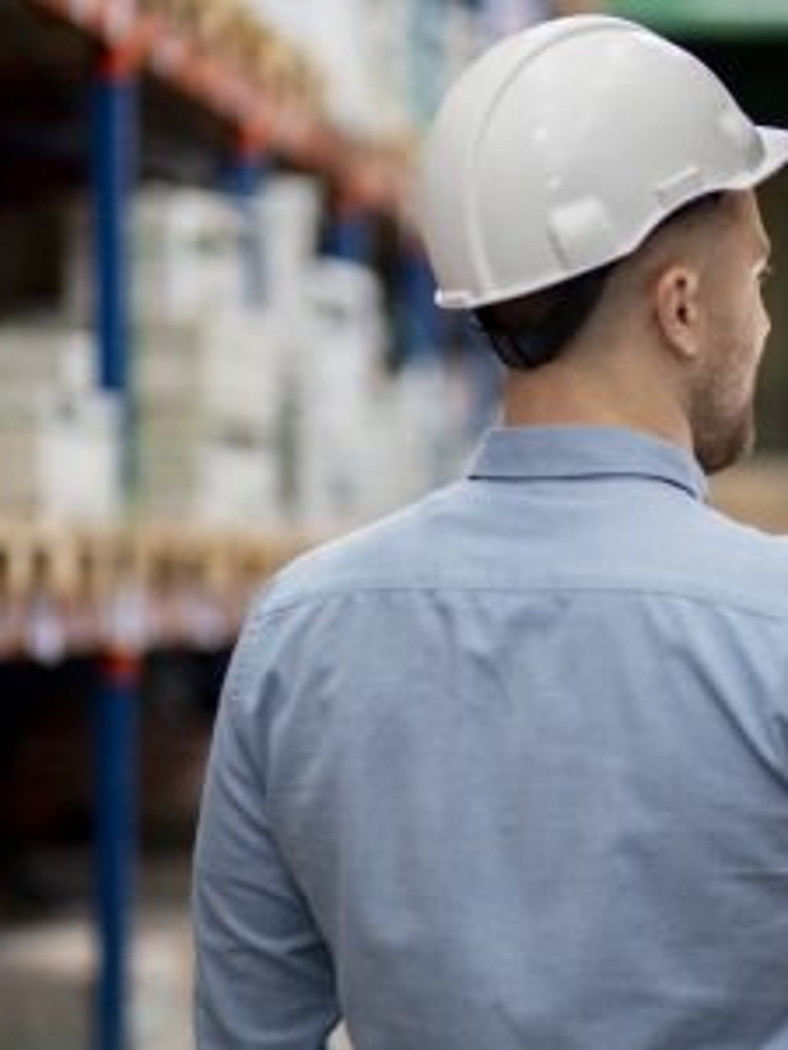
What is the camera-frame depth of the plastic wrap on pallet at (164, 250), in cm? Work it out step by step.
Edges: (67, 255), (244, 254)
Actual span parallel to the image plane ≈ 34.7 cm
Span in the image = √((244 − 67)² + (255 − 254)²) = 177 px
Focal length ≈ 2930 px
Depth = focal length × actual span ÷ span in the image = 2930 × 34.7 ÷ 177 = 574.4 cm
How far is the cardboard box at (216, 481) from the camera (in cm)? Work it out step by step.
Edges: (135, 475), (279, 485)
Actual span parallel to the image plane ≈ 28.5 cm
Span in the image = √((279 − 135)² + (485 − 475)²) = 144 px
Depth = focal length × actual span ÷ span in the image = 2930 × 28.5 ÷ 144 = 579.9 cm
